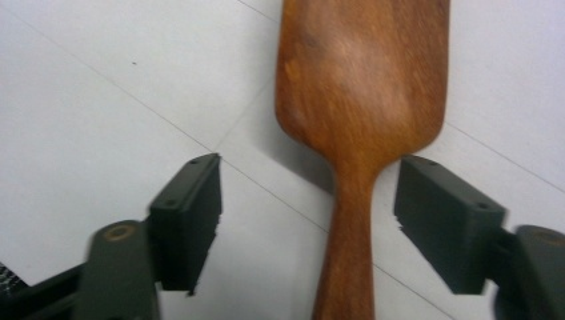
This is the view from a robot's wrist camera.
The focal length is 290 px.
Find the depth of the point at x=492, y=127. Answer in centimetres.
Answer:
17.1 centimetres from the camera.
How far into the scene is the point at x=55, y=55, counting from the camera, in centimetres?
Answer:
Maybe 17.9 centimetres.
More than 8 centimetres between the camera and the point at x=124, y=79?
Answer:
yes
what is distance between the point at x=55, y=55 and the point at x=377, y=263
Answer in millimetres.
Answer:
About 227 millimetres, straight-line.
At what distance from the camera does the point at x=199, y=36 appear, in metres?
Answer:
The camera is 0.184 metres from the point at x=199, y=36.
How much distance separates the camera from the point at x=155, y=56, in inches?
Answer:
It's about 7.1 inches away.
